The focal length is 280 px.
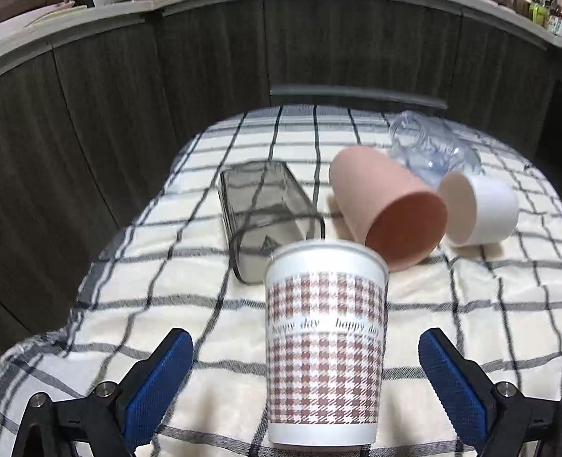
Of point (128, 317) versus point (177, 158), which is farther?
point (177, 158)

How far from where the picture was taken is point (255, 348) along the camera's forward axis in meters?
0.169

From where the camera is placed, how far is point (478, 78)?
65.3 centimetres

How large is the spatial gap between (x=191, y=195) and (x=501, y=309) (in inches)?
12.77

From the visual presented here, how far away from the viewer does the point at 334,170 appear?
24.9 centimetres

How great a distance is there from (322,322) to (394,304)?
0.315ft

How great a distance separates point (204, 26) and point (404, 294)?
37.24 inches

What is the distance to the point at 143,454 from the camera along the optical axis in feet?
0.369

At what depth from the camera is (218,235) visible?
25.2 centimetres

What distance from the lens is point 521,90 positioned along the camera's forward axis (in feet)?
2.010

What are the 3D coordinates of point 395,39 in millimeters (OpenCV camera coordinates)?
(325, -582, 655)

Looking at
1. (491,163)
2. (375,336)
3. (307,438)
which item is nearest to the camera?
(307,438)

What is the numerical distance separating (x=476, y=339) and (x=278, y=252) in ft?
0.505

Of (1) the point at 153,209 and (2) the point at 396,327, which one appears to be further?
(1) the point at 153,209

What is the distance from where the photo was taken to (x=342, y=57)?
29.06 inches

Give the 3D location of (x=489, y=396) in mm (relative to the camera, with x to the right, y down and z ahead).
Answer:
(59, 47, 52)

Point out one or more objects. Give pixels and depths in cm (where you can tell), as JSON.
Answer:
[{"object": "white cup", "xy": [478, 209], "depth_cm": 18.0}, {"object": "smoky square container", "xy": [262, 206]}, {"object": "clear bottle", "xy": [432, 152]}, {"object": "pink cup", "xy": [384, 206], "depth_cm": 16.9}, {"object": "paper cup", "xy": [325, 344], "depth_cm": 11.0}, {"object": "checked cloth", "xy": [514, 307], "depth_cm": 16.5}]

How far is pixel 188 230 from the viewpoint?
0.855 feet
